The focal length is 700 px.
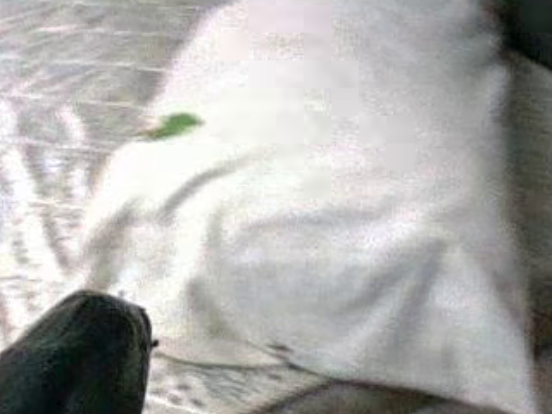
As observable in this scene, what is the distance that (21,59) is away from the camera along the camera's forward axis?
985 mm

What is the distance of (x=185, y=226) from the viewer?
0.511 meters

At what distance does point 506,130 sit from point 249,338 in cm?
25.0

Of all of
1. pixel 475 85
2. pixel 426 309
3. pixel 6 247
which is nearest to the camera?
pixel 426 309

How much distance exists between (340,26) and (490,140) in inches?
6.63

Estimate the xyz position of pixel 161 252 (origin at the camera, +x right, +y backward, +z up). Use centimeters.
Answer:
(-8.4, -52.2, -3.5)

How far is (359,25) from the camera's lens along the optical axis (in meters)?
0.594

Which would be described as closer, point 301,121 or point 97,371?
point 97,371

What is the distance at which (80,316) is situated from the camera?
0.087 meters

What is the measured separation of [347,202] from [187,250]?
12.1 centimetres

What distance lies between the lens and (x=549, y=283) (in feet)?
1.801

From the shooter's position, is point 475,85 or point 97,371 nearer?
point 97,371

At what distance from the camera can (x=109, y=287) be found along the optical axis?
0.553 meters

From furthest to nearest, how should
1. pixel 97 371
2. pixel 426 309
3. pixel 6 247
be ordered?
pixel 6 247 > pixel 426 309 > pixel 97 371

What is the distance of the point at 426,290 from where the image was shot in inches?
18.12

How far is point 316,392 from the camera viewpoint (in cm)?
50.0

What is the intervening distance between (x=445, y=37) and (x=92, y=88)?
0.476 m

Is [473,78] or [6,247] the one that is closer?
[473,78]

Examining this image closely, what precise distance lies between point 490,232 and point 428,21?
231 millimetres

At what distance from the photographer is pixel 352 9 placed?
24.12 inches

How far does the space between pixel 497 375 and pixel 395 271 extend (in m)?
0.097

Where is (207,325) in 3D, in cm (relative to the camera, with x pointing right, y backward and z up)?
(-4.9, -51.1, -8.7)

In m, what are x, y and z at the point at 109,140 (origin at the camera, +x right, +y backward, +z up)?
(-0.182, -0.800, 0.071)
